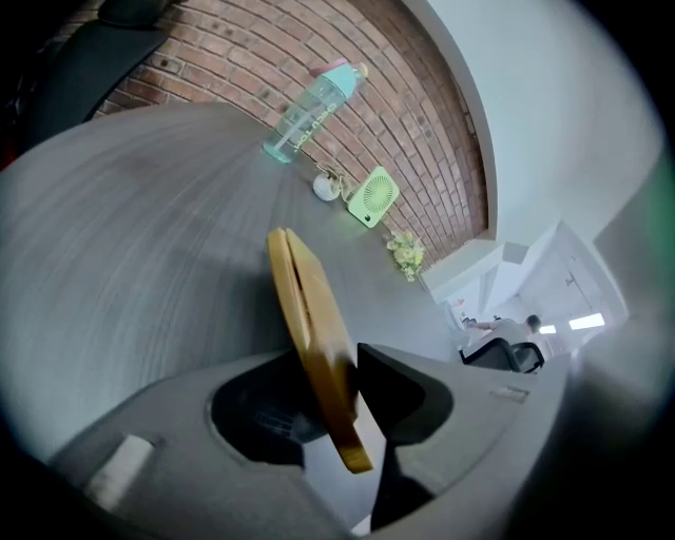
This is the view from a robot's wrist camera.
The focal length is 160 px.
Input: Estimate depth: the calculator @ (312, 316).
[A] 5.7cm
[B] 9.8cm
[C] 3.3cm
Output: B
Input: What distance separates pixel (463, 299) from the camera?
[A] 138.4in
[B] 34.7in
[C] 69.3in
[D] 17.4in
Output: C
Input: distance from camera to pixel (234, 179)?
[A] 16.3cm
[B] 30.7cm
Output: A
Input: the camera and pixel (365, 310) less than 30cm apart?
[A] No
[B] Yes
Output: B
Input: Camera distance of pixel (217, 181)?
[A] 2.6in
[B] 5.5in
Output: B
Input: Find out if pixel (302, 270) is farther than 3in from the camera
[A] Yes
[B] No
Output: A
